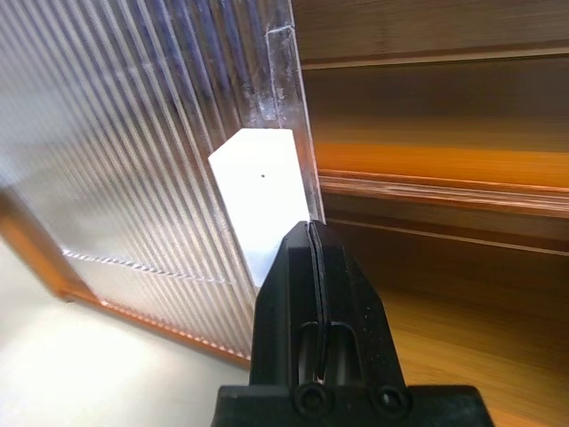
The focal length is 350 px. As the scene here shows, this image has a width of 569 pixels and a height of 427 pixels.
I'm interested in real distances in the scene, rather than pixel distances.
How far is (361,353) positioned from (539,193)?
0.215 meters

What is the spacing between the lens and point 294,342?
6.8cm

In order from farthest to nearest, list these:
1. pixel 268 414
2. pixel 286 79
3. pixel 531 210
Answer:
1. pixel 531 210
2. pixel 286 79
3. pixel 268 414

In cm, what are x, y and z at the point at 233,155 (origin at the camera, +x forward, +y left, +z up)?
(11.4, 1.5, 1.9)

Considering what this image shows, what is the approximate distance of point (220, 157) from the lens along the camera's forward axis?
0.391ft

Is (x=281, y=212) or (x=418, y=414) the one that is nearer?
(x=418, y=414)

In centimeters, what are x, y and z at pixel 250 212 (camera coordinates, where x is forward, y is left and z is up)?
(11.8, 1.0, 0.0)

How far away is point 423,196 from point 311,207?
17.1cm

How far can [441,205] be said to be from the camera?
257mm

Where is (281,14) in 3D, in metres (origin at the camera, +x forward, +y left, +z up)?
(0.095, 0.000, 0.054)

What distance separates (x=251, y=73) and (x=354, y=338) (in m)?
0.080

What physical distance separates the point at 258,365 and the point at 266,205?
0.184 feet

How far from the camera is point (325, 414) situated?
58mm

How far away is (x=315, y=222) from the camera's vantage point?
10.7cm

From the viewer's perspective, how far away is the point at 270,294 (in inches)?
3.12

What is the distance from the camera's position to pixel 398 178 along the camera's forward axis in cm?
25.3

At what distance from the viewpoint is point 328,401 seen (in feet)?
0.194

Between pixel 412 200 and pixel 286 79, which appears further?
pixel 412 200

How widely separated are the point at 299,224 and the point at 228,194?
30 millimetres

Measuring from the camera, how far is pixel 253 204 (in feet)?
0.378

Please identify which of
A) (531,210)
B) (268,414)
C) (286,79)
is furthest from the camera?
(531,210)
